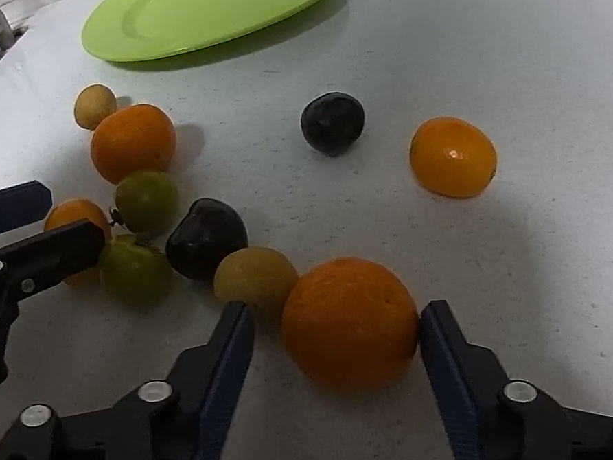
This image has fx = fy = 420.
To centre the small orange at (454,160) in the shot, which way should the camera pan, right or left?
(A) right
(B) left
(A)
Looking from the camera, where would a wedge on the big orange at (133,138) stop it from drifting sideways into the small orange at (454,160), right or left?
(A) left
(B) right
(B)
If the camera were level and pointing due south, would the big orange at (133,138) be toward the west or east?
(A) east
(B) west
(A)
